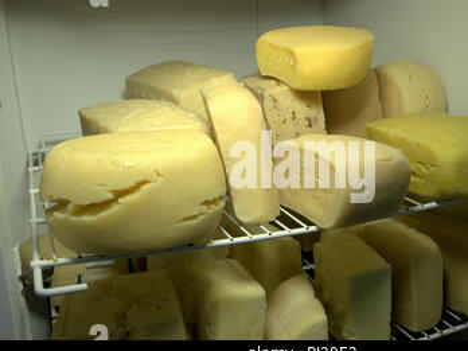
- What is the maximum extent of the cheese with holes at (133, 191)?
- about 177 mm
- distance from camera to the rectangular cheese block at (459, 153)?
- about 871 mm
